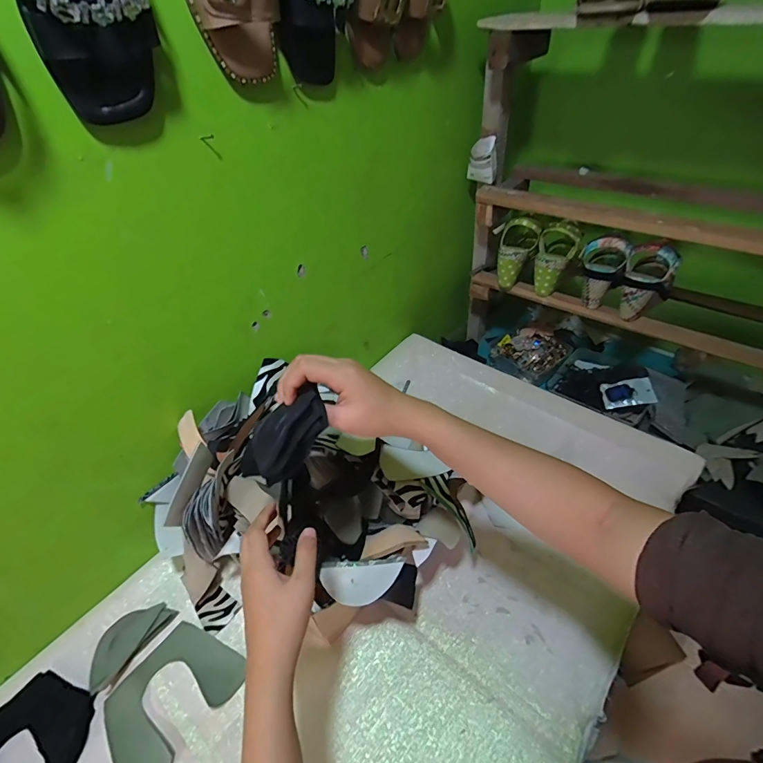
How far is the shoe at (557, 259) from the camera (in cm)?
83.5
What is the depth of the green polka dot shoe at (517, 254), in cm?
88.5
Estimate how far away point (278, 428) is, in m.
0.324
